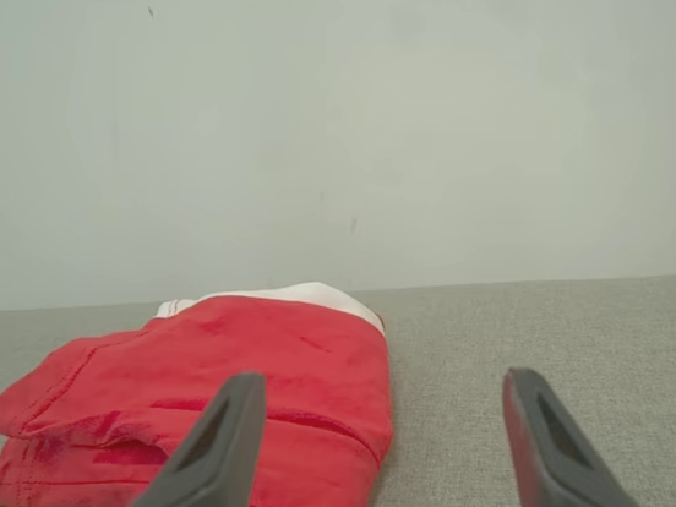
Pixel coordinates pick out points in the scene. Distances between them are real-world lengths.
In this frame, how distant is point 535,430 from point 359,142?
594 millimetres

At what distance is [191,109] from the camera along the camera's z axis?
697 millimetres

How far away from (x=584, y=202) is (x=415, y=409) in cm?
41.2

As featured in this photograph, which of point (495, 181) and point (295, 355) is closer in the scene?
point (295, 355)

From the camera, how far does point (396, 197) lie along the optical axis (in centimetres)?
67.5

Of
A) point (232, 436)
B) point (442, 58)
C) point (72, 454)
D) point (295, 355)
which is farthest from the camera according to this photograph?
point (442, 58)

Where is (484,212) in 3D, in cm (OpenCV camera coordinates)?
(15.9, -4.4, 65.6)

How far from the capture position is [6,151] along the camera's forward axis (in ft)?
2.537

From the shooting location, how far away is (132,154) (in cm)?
73.4

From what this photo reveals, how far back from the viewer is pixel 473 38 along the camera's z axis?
60.1cm

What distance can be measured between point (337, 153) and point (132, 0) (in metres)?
0.260

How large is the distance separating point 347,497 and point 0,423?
0.466 ft

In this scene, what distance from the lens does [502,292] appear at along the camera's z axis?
44.6 cm

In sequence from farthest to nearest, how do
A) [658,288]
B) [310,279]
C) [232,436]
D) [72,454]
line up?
1. [310,279]
2. [658,288]
3. [72,454]
4. [232,436]

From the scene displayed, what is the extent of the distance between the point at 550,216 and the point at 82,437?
1.733ft

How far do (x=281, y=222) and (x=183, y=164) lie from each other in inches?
5.02

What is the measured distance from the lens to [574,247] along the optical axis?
2.117 ft

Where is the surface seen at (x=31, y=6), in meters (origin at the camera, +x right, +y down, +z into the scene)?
(-0.328, -0.262, 0.703)

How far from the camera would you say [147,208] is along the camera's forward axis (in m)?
0.754

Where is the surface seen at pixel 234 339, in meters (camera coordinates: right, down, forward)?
(-0.053, 0.044, 0.307)

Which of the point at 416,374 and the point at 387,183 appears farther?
the point at 387,183

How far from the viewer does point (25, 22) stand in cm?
71.1
